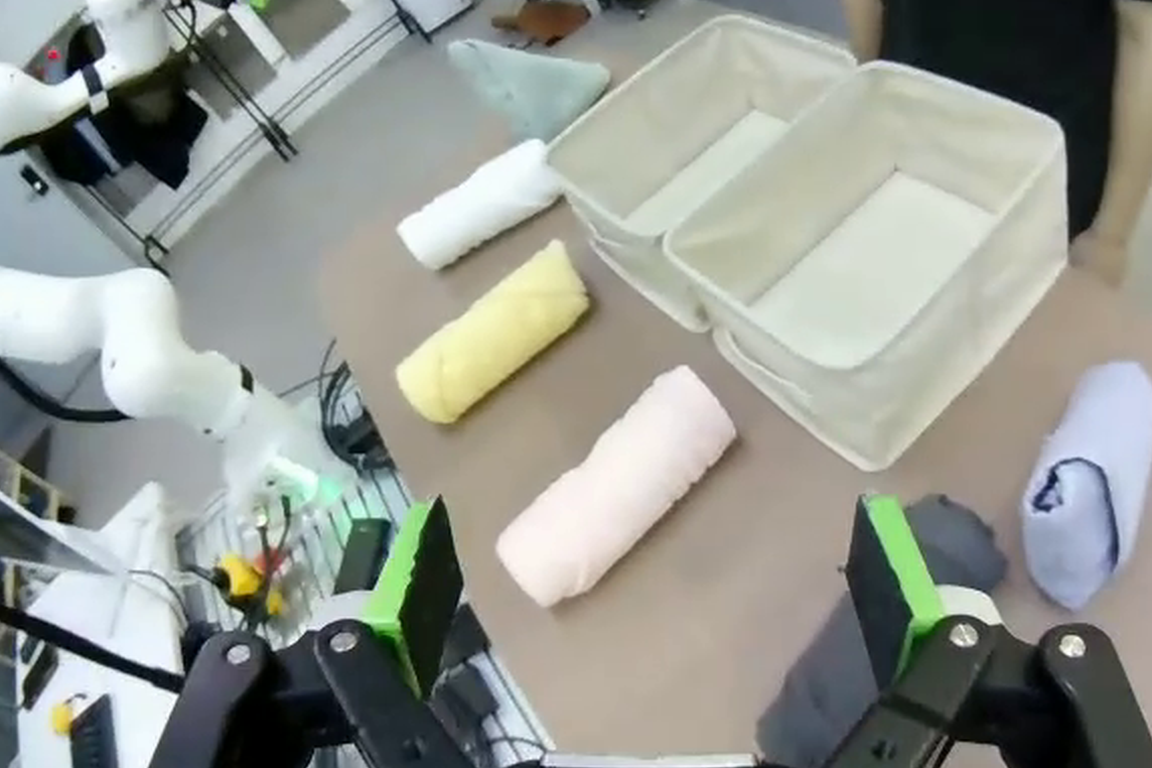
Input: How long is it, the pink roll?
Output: 213mm
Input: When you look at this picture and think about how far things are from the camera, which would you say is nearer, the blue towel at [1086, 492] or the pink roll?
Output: the blue towel
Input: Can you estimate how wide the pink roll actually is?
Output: 75mm
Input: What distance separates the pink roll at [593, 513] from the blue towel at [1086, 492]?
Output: 360mm
